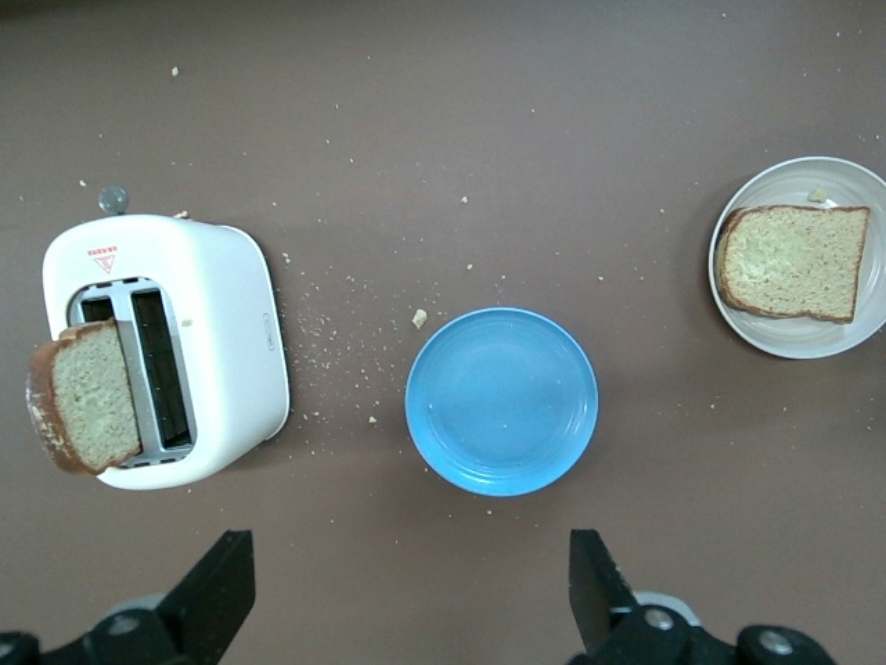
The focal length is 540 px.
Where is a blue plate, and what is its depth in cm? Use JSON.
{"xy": [501, 401], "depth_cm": 57.0}
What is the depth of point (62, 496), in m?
0.61
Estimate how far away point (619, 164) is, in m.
0.55
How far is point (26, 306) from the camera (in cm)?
58.7
